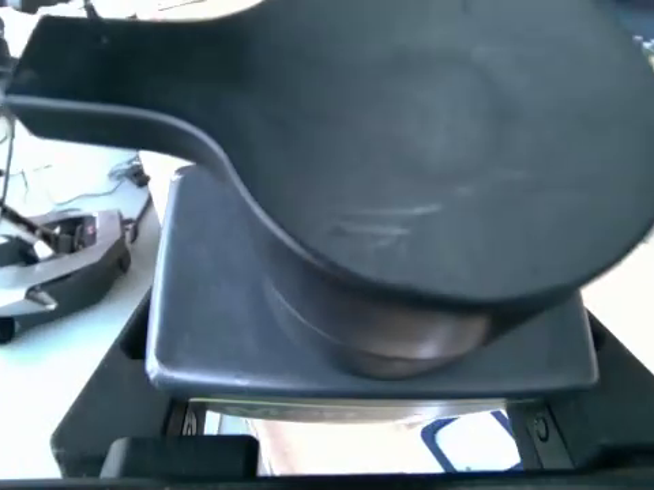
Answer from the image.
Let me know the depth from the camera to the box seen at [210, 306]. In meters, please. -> Maybe 0.073 m.
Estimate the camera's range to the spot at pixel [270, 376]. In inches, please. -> Close to 2.7 in.
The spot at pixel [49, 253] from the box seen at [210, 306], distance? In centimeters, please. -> Roughly 169.5 cm in a straight line.
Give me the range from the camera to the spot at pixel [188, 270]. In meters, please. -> Depth: 0.075 m.
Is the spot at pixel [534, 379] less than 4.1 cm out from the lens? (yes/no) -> no
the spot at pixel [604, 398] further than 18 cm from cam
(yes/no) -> no
